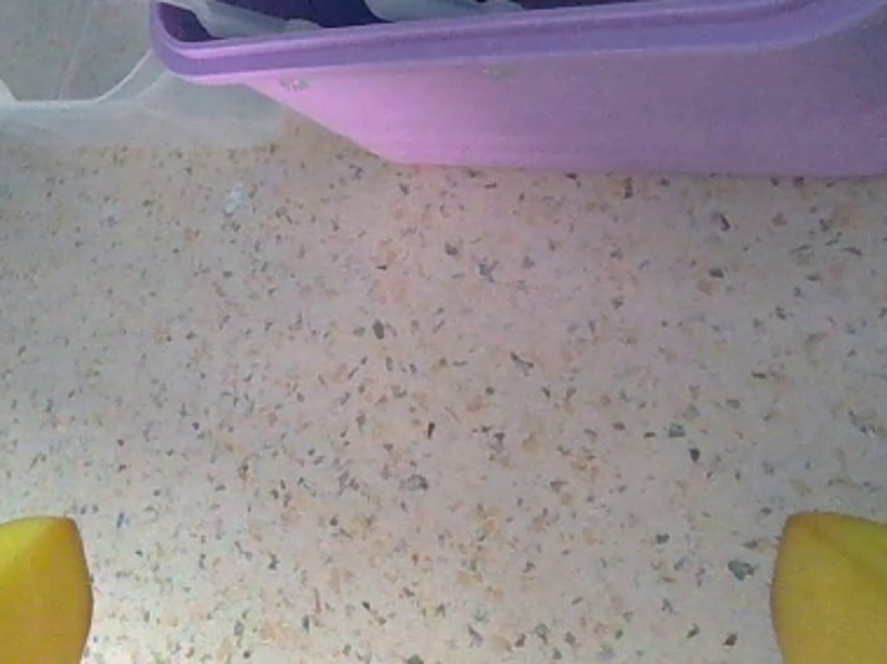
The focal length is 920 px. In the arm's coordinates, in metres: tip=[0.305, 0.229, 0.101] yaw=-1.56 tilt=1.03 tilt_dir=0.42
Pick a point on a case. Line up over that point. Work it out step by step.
Case: pixel (647, 64)
Spot straight below the gripper: (711, 603)
Error right in the picture ≈ 0.023 m (measured parallel to the ground, though from here the point appears left of the landing spot)
Error up in the picture ≈ 0.066 m
Picture right, in the arm's axes = (cos(yaw), sin(yaw)) = (cos(-1.56), sin(-1.56)) = (0.011, -1.000)
Picture up, in the arm's axes = (-sin(yaw), cos(yaw)) = (1.000, 0.011)
Move = error right · picture right + error up · picture up = 0.023 · (0.011, -1.000) + 0.066 · (1.000, 0.011) = (0.066, -0.022) m
New position = tip + move = (0.305, 0.229) + (0.066, -0.022) = (0.371, 0.207) m
Length of the move = √(0.066² + (-0.022)²) = 0.070 m
Lined up to begin with (within 0.02 m)? 0.070 ≥ 0.02, so no
